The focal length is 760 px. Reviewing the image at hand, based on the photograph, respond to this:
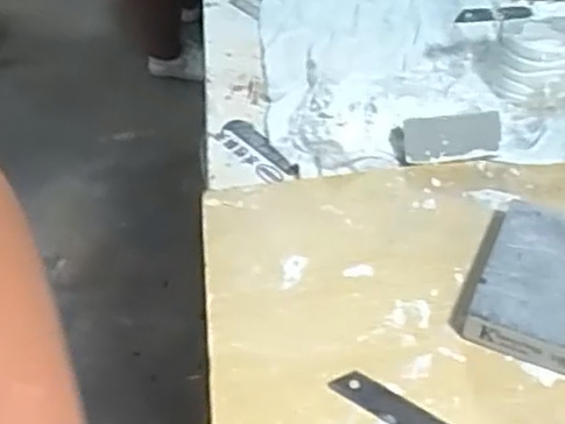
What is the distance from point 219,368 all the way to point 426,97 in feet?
0.968

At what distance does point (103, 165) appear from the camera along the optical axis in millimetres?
2137

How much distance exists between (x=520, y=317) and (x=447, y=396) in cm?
5.9

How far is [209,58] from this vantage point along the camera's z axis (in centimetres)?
67.9

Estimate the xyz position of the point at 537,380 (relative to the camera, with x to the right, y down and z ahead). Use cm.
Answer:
(14.2, 9.3, 41.5)

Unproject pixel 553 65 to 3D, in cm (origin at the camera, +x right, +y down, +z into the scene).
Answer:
(20.8, -11.2, 56.3)

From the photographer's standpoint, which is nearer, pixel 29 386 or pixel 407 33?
pixel 29 386

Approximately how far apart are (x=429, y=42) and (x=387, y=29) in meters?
0.043

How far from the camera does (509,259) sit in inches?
17.39

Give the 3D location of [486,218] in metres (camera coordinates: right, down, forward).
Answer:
(0.136, 0.004, 0.496)

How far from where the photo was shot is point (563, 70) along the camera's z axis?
56.7 centimetres

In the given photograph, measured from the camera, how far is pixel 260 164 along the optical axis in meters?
0.576

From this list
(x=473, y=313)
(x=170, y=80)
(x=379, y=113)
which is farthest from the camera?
(x=170, y=80)

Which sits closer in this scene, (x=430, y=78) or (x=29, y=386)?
(x=29, y=386)

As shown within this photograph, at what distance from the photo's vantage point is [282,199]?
523 millimetres

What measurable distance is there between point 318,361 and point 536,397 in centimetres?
12.1

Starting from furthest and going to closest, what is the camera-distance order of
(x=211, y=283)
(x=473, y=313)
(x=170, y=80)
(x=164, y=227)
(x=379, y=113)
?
1. (x=170, y=80)
2. (x=164, y=227)
3. (x=379, y=113)
4. (x=211, y=283)
5. (x=473, y=313)

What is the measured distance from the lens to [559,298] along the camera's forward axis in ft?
1.384

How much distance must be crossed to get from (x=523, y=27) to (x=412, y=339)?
0.297 metres

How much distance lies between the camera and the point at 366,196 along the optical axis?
53.0 centimetres

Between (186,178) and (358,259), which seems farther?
(186,178)

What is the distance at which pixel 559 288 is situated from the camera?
427 millimetres

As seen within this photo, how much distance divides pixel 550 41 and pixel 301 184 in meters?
0.248
